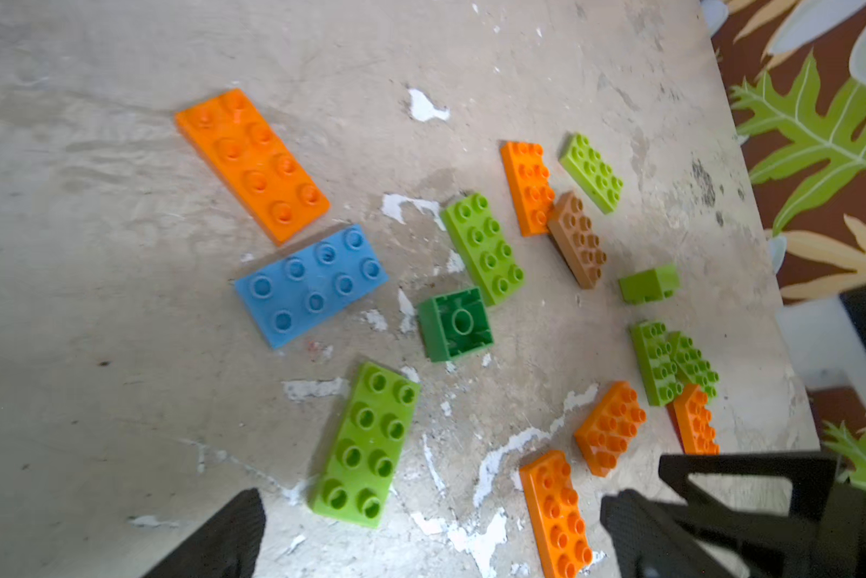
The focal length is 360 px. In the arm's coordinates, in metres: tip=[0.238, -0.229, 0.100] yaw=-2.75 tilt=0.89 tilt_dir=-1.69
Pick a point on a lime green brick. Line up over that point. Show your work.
Lime green brick: pixel (365, 445)
Going straight down, the gripper lands at: (351, 474)
Offset right in the picture ≈ 0.006 m
Offset up in the picture ≈ 0.012 m
Picture right, in the arm's axes = (cos(yaw), sin(yaw)) = (cos(-2.75), sin(-2.75)) = (-0.924, -0.382)
Picture up, in the arm's axes = (-sin(yaw), cos(yaw)) = (0.382, -0.924)
Move = offset right × picture right + offset up × picture up = 0.006 × (-0.924, -0.382) + 0.012 × (0.382, -0.924) = (-0.001, -0.013) m
Goal = tip + move = (0.238, -0.229) + (-0.001, -0.013) = (0.237, -0.242) m
Length of the move = √((-0.001)² + (-0.013)²) = 0.013 m
Lined up before moving (within 0.02 m)? 0.013 < 0.02, so yes
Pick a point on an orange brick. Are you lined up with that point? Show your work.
Orange brick: pixel (556, 518)
Going straight down, the gripper lands at: (351, 474)
Offset right in the picture ≈ 0.126 m
Offset up in the picture ≈ -0.031 m
Picture right, in the arm's axes = (cos(yaw), sin(yaw)) = (cos(-2.75), sin(-2.75)) = (-0.924, -0.382)
Picture up, in the arm's axes = (-sin(yaw), cos(yaw)) = (0.382, -0.924)
Move = offset right × picture right + offset up × picture up = 0.126 × (-0.924, -0.382) + (-0.031) × (0.382, -0.924) = (-0.128, -0.019) m
Goal = tip + move = (0.238, -0.229) + (-0.128, -0.019) = (0.110, -0.248) m
Length of the move = √((-0.128)² + (-0.019)²) = 0.129 m
Lined up (within 0.02 m)? 0.129 ≥ 0.02, so no
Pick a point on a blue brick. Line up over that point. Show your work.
Blue brick: pixel (313, 285)
Going straight down, the gripper lands at: (351, 474)
Offset right in the picture ≈ -0.023 m
Offset up in the picture ≈ 0.078 m
Picture right, in the arm's axes = (cos(yaw), sin(yaw)) = (cos(-2.75), sin(-2.75)) = (-0.924, -0.382)
Picture up, in the arm's axes = (-sin(yaw), cos(yaw)) = (0.382, -0.924)
Move = offset right × picture right + offset up × picture up = -0.023 × (-0.924, -0.382) + 0.078 × (0.382, -0.924) = (0.051, -0.063) m
Goal = tip + move = (0.238, -0.229) + (0.051, -0.063) = (0.289, -0.292) m
Length of the move = √(0.051² + (-0.063)²) = 0.081 m
Lined up before moving (within 0.02 m)? 0.081 ≥ 0.02, so no
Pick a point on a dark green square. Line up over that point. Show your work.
Dark green square: pixel (455, 324)
Going straight down, the gripper lands at: (351, 474)
Offset right in the picture ≈ 0.053 m
Offset up in the picture ≈ 0.069 m
Picture right, in the arm's axes = (cos(yaw), sin(yaw)) = (cos(-2.75), sin(-2.75)) = (-0.924, -0.382)
Picture up, in the arm's axes = (-sin(yaw), cos(yaw)) = (0.382, -0.924)
Move = offset right × picture right + offset up × picture up = 0.053 × (-0.924, -0.382) + 0.069 × (0.382, -0.924) = (-0.023, -0.084) m
Goal = tip + move = (0.238, -0.229) + (-0.023, -0.084) = (0.215, -0.313) m
Length of the move = √((-0.023)² + (-0.084)²) = 0.087 m
Lined up before moving (within 0.02 m)? 0.087 ≥ 0.02, so no
